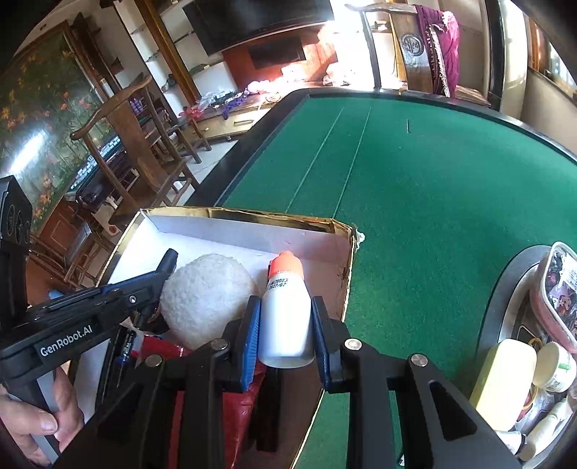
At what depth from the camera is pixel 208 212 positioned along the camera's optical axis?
187 millimetres

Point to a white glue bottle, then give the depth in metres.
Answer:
(287, 321), 0.097 metres

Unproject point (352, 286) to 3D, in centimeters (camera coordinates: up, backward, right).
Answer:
(-3.2, -16.1, 5.0)

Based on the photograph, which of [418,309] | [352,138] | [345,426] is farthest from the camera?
[352,138]

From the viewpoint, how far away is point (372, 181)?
21.3 cm

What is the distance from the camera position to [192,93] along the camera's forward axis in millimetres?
1938

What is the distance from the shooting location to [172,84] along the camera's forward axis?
185.9 centimetres

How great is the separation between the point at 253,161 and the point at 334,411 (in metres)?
0.295

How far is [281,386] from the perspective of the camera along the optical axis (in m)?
0.129

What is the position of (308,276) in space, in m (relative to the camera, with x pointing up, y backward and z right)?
(-0.024, -0.169, 0.018)

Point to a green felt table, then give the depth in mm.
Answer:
[433,217], 170 mm

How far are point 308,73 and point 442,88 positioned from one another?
4.601 ft

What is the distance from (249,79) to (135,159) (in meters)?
1.674

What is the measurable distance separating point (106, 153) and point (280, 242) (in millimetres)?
1578

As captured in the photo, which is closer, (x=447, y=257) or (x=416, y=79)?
(x=447, y=257)

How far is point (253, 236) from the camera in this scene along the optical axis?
0.604 feet

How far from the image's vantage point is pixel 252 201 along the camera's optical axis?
244mm

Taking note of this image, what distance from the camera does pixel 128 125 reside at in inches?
25.23

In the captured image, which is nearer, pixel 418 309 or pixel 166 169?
pixel 418 309
